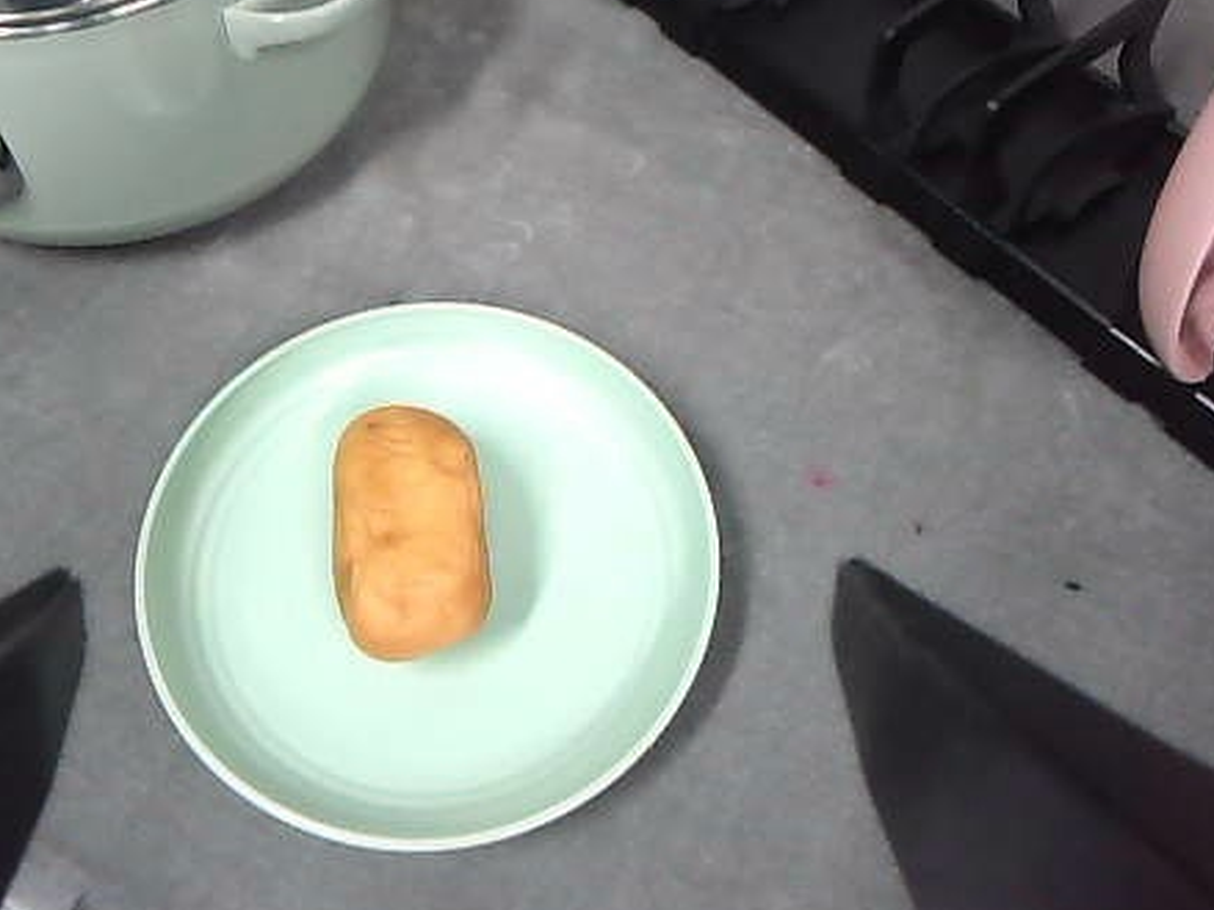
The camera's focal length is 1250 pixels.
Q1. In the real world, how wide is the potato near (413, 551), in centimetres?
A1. About 5 centimeters, judging by the image.

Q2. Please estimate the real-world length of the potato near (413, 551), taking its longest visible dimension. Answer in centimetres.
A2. It's 8 centimeters long.

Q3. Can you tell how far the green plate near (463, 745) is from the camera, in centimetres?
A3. Roughly 41 centimeters from the viewpoint.

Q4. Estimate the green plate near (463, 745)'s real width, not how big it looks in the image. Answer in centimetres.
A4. Maybe 20 centimeters.

